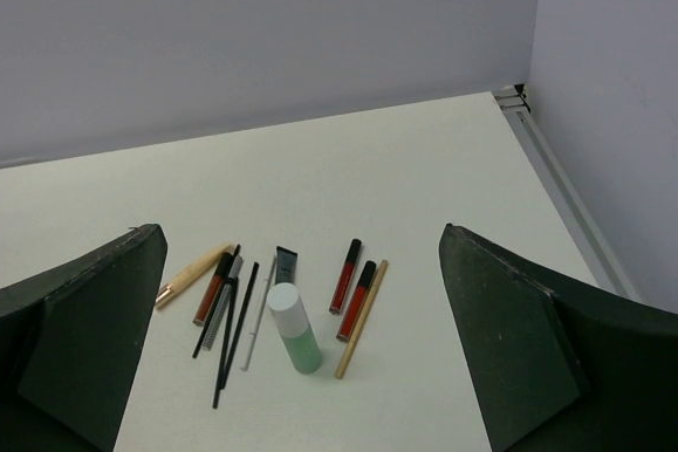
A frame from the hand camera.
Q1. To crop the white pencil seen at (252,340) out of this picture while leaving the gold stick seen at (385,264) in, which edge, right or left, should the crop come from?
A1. Left.

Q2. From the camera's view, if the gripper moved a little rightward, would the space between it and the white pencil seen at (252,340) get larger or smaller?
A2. Larger.

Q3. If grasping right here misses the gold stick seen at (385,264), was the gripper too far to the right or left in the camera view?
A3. Left.

